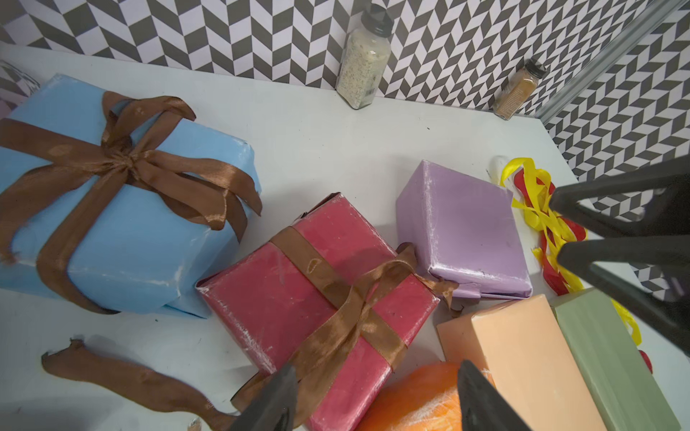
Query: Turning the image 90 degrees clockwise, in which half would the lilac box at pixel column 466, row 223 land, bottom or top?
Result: bottom
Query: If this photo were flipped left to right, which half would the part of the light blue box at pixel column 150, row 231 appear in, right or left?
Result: right
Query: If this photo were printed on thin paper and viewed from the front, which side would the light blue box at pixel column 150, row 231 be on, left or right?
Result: left
